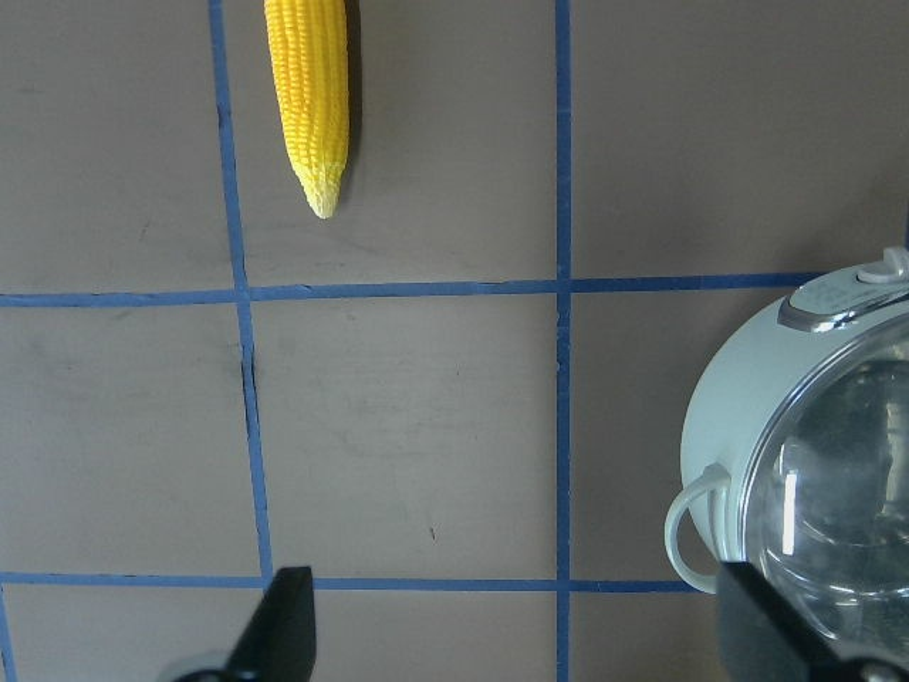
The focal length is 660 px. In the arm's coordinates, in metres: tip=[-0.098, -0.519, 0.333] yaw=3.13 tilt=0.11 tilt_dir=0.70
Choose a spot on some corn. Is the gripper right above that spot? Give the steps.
Corn: pixel (307, 29)
Going straight down, the gripper lands at: (511, 342)
Error right in the picture ~ -0.131 m
Error up in the picture ~ 0.208 m
Picture right, in the arm's axes = (cos(yaw), sin(yaw)) = (cos(3.13), sin(3.13)) = (-1.000, 0.012)
Picture up, in the arm's axes = (-sin(yaw), cos(yaw)) = (-0.012, -1.000)
Move = error right * picture right + error up * picture up = -0.131 * (-1.000, 0.012) + 0.208 * (-0.012, -1.000) = (0.129, -0.210) m
Target = tip + move = (-0.098, -0.519) + (0.129, -0.210) = (0.031, -0.729) m
Distance to move = sqrt(0.129**2 + (-0.210)**2) = 0.246 m
Lined up (within 0.02 m)? 0.246 >= 0.02, so no
